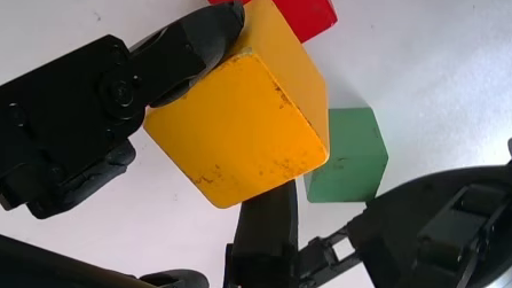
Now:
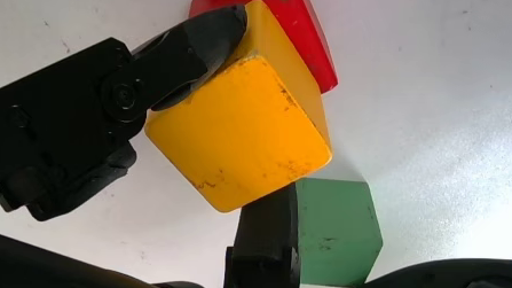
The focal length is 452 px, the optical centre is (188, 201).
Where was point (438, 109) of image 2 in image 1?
[428, 33]
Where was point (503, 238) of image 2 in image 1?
[497, 144]
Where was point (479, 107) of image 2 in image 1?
[465, 26]
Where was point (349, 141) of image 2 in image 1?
[352, 71]
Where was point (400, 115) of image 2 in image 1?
[395, 42]
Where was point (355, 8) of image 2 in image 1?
out of view
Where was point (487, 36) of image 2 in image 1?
out of view
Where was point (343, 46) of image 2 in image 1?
out of view
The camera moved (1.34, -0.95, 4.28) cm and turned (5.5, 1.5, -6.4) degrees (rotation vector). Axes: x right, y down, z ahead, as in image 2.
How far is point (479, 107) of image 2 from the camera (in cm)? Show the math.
Match in image 1: (465, 26)
Lens distortion: small
Corrected for the turn = (465, 26) rotated by (-5.5, -1.5, 6.4) degrees = (456, 106)
Parallax in x = 456 − 479 = -23 px
Pixels from centre = 456 − 188 = 268 px
Depth = (focal length × move right − pixels from centre × move ahead) ÷ parallax = (452 × 1.34 − 268 × 4.28) ÷ (-23) = (605.68 − 1147.04) ÷ (-23) = -541.36 ÷ (-23) = 23.5 cm
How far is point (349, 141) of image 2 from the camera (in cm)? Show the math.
Match in image 1: (352, 71)
Lens distortion: small
Corrected for the turn = (352, 71) rotated by (-5.5, -1.5, 6.4) degrees = (346, 135)
Parallax in y = 135 − 141 = -6 px, too small to triangulate
Depth ≈ 26.7 cm
